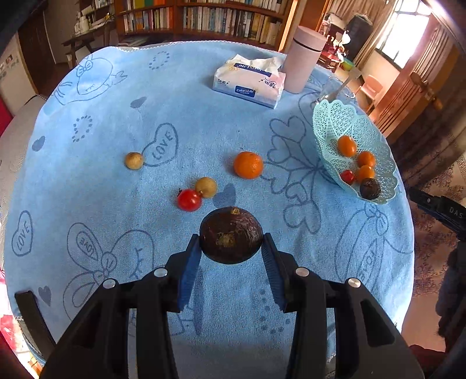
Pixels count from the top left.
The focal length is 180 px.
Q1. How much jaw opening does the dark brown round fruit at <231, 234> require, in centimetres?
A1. 4.1 cm

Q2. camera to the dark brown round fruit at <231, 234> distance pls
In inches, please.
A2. 4.3 in

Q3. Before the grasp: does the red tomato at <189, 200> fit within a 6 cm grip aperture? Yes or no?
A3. Yes

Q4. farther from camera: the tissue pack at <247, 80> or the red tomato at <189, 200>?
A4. The tissue pack

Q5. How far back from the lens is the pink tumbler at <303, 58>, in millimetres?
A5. 262 mm

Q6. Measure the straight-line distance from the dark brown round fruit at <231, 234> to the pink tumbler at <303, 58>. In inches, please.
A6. 14.1 in

